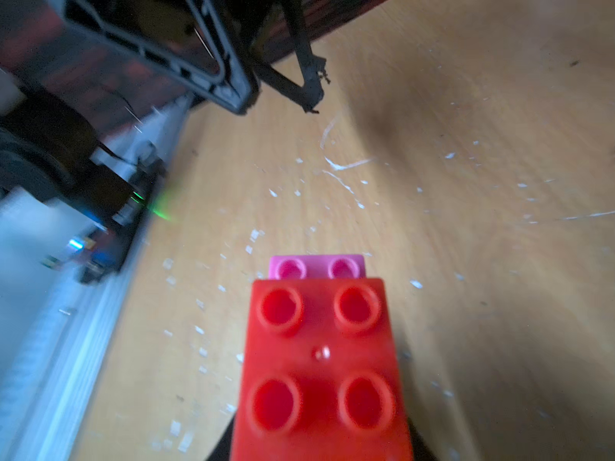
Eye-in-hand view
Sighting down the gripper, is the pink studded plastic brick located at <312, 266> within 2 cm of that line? no
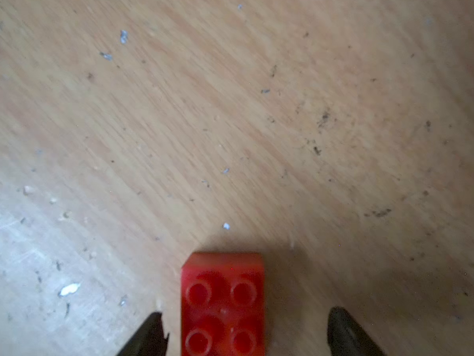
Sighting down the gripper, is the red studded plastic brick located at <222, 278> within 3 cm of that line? yes
